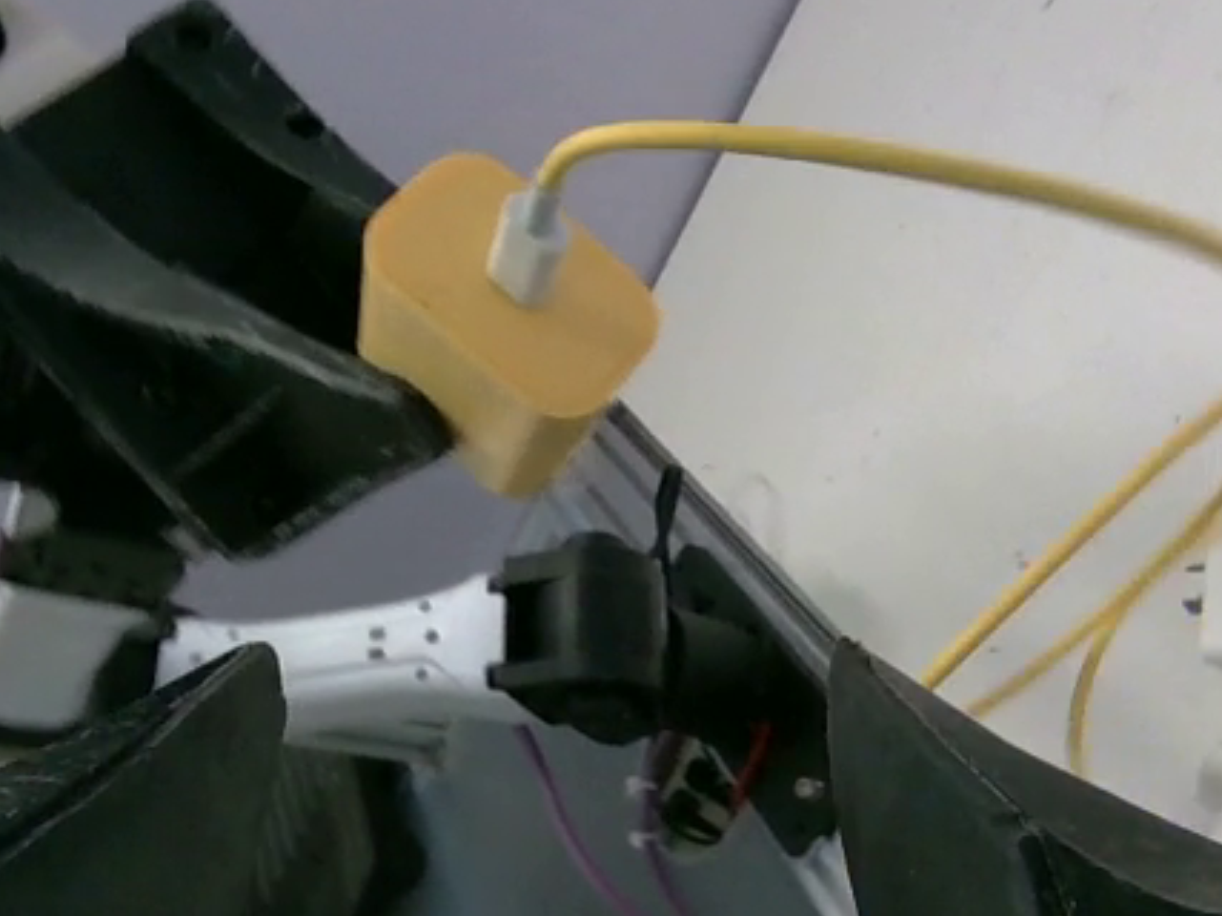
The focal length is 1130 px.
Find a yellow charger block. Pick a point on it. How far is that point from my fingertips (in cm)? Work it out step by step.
Where the fingertips would meet: pixel (549, 672), depth ~ 14.9 cm
Yellow charger block: pixel (519, 379), depth ~ 16.6 cm
Ahead = object depth - fingertip depth = 16.6 - 14.9 = 1.7 cm
Right of the fingertips ~ -0.5 cm
Down from the fingertips ~ -4.1 cm
Distance = sqrt(ahead**2 + right**2 + down**2) = sqrt(1.7**2 + (-0.5)**2 + (-4.1)**2) = 4.5 cm
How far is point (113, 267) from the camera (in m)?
0.205
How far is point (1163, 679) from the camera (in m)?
0.413
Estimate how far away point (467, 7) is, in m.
0.673
